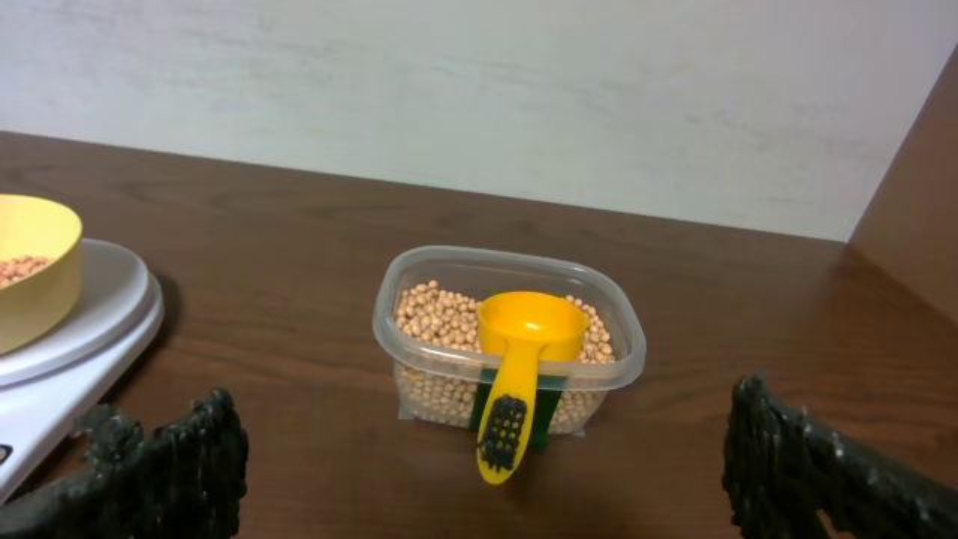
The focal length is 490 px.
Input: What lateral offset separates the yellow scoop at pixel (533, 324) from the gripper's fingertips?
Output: Close to 3.5 cm right.
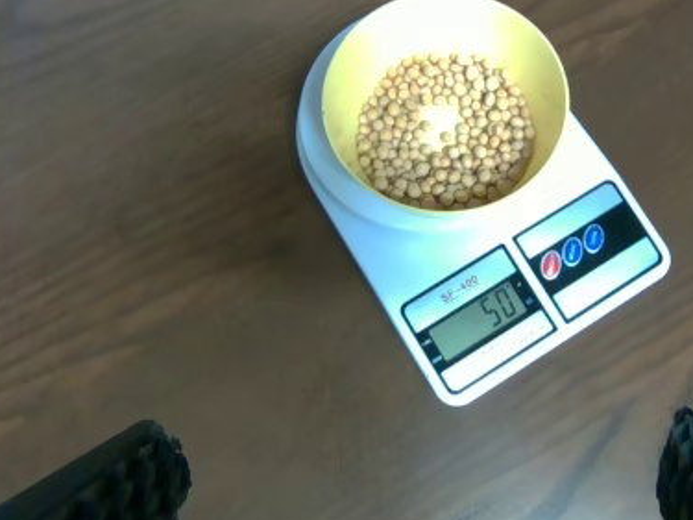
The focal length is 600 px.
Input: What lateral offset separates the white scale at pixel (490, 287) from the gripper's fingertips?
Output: Close to 3.6 cm right.
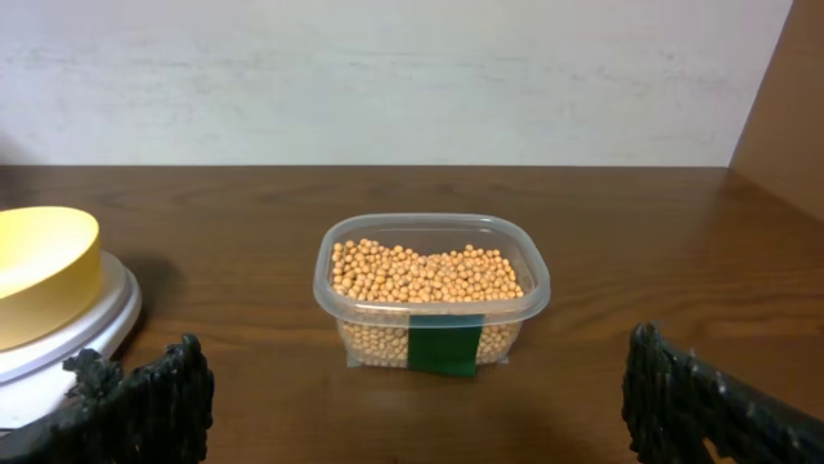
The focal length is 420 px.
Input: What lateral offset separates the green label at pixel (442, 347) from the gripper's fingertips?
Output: Close to 2.1 cm right.
